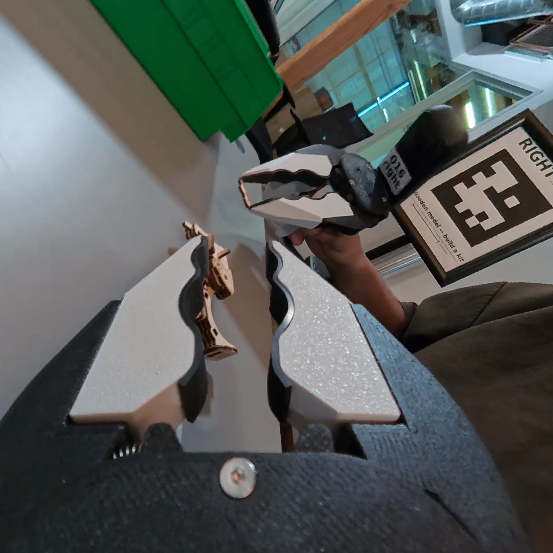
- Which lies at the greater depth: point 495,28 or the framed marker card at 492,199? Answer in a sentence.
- Of point 495,28 and the framed marker card at 492,199, the camera is farther from point 495,28.
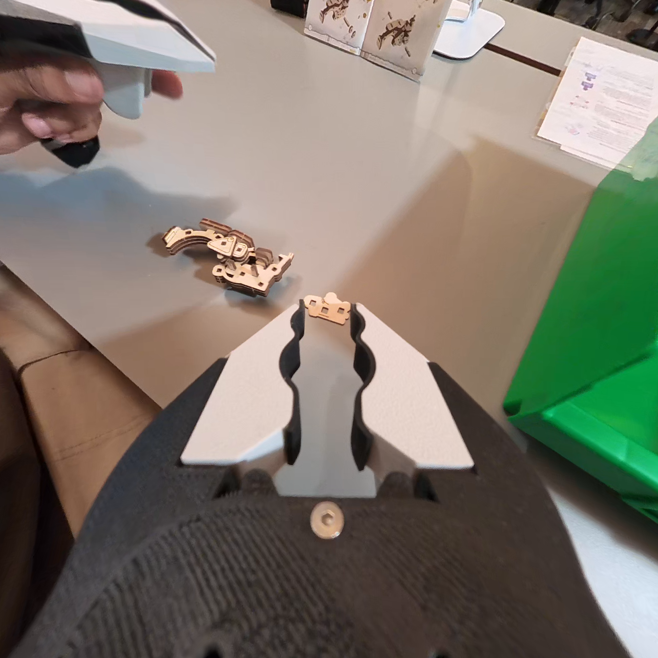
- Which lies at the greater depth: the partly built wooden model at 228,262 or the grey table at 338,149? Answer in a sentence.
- Of the partly built wooden model at 228,262 and the grey table at 338,149, the camera is farther from the grey table.
